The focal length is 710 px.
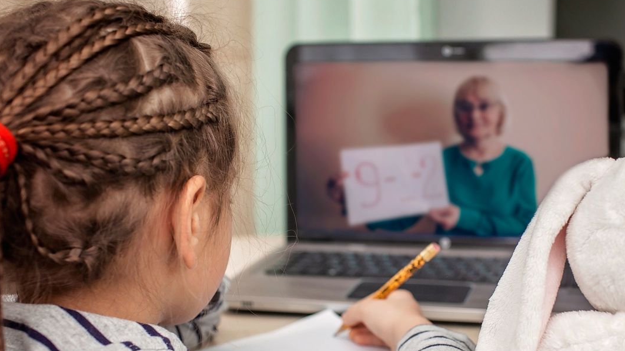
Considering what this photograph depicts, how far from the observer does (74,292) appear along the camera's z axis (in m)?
0.47

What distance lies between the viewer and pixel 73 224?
1.42 ft

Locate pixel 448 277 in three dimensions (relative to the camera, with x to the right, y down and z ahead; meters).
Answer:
(0.15, 0.12, 0.79)

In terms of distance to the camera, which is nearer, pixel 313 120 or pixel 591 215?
pixel 591 215

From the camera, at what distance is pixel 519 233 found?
0.89m

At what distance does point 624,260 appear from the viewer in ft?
1.28

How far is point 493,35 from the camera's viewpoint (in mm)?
1501

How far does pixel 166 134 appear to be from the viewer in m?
0.44

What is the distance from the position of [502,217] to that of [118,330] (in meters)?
0.59

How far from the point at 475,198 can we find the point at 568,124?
0.49ft

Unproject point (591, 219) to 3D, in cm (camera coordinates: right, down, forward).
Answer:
(16, 3, 40)

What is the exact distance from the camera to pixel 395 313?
0.60 m

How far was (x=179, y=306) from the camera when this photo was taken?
508mm

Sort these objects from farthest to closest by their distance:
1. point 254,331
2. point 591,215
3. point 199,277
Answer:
1. point 254,331
2. point 199,277
3. point 591,215

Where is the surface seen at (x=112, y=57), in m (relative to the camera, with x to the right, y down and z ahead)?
(-0.12, -0.07, 0.44)

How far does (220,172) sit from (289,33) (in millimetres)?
946

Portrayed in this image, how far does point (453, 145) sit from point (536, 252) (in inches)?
20.4

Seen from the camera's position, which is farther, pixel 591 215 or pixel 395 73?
pixel 395 73

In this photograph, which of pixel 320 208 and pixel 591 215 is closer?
pixel 591 215

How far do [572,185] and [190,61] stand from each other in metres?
0.26

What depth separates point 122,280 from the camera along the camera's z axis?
0.47m

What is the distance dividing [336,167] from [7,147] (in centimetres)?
59

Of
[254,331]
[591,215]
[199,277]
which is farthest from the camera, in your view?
[254,331]
